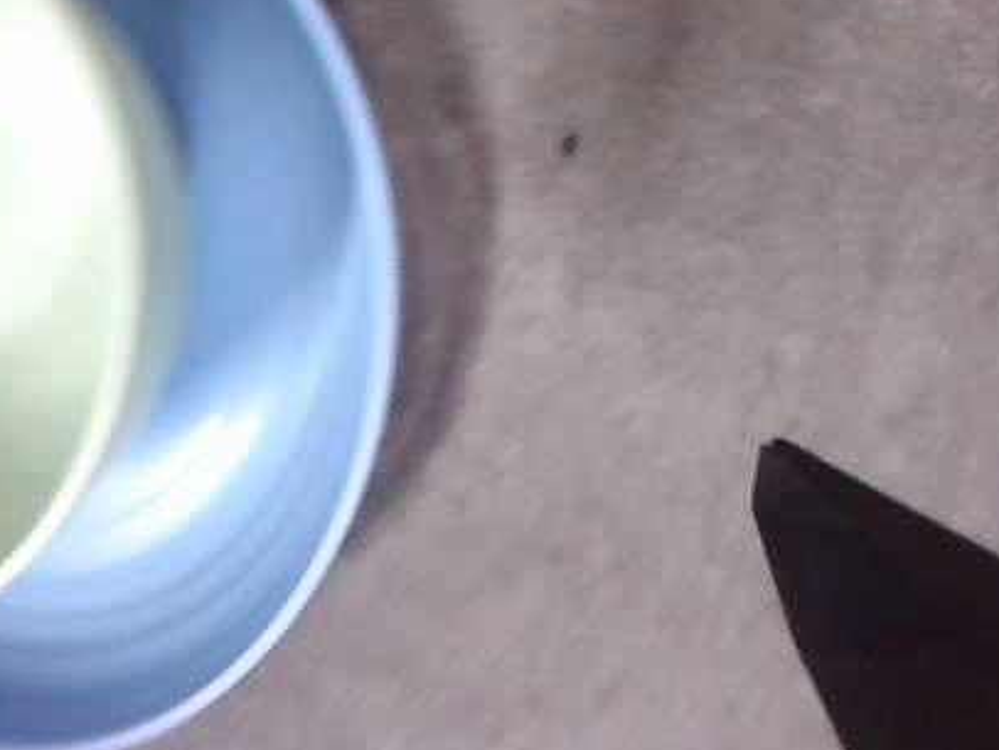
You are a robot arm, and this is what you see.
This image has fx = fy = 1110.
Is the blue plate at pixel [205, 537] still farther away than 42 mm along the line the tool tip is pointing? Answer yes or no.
Yes.
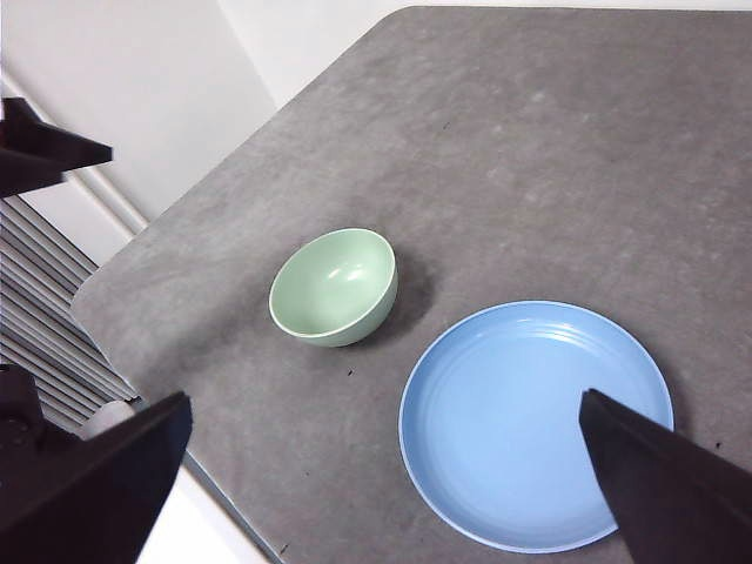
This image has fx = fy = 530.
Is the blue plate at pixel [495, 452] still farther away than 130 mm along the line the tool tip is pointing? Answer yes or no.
Yes.
